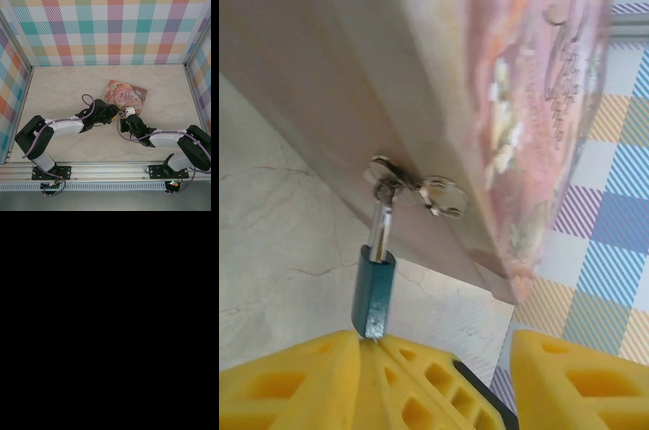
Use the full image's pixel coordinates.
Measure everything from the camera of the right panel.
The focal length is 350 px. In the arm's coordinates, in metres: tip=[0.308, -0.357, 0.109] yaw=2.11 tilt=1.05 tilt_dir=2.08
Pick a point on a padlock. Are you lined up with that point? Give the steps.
Padlock: pixel (373, 290)
Where the gripper would land if lowered vertically: (228, 256)
Error right in the picture ~ 0.008 m
Error up in the picture ~ 0.003 m
Picture right, in the arm's axes = (cos(yaw), sin(yaw)) = (cos(2.11), sin(2.11)) = (-0.513, 0.858)
Picture up, in the arm's axes = (-sin(yaw), cos(yaw)) = (-0.858, -0.513)
Move = error right * picture right + error up * picture up = 0.008 * (-0.513, 0.858) + 0.003 * (-0.858, -0.513) = (-0.007, 0.005) m
New position = tip + move = (0.308, -0.357) + (-0.007, 0.005) = (0.301, -0.352) m
Length of the move = sqrt((-0.007)**2 + 0.005**2) = 0.009 m
Lined up (within 0.02 m)? 0.009 < 0.02, so yes
